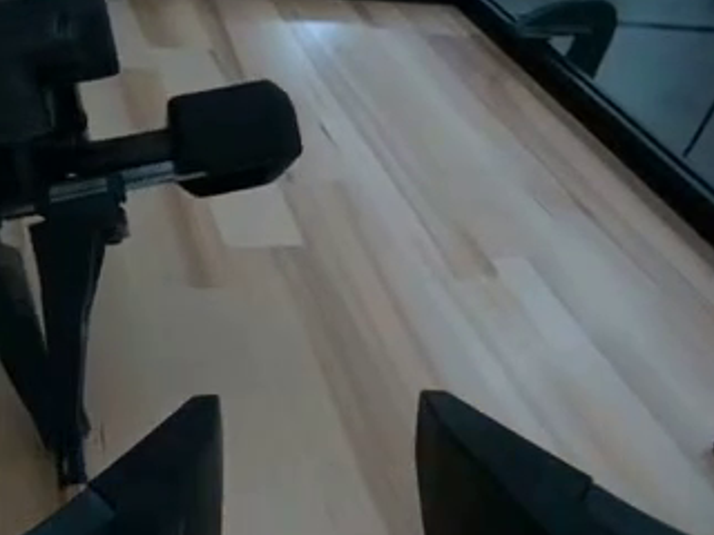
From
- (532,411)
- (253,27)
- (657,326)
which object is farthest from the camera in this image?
(253,27)

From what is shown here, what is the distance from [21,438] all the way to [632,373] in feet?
0.882

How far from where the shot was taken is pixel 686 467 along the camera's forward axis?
0.318 meters

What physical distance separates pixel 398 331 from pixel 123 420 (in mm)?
131

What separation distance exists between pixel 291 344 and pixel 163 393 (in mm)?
61

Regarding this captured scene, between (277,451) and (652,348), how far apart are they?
7.98 inches

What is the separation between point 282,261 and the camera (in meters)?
0.344

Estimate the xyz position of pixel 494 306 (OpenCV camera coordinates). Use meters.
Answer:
(0.064, 0.019, 0.364)

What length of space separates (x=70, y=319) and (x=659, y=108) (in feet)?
9.778

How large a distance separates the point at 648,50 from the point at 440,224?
3288 mm

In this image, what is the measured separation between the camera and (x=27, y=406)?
21.8cm

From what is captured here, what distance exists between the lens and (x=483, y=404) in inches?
12.27

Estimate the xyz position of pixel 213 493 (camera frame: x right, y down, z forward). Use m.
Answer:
(-0.018, 0.028, 0.086)

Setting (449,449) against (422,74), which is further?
(422,74)

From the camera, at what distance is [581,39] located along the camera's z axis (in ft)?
2.075

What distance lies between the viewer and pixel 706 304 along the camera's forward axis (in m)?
0.416

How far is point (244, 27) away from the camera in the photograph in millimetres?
529

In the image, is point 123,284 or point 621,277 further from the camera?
point 621,277

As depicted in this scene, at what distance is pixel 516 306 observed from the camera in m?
0.369

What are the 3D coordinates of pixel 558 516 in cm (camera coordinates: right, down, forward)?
(1.8, 2.3, 7.0)

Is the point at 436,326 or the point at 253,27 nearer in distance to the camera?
the point at 436,326

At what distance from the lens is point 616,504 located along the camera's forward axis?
0.240ft

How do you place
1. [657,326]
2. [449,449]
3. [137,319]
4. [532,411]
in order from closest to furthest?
[449,449] → [137,319] → [532,411] → [657,326]
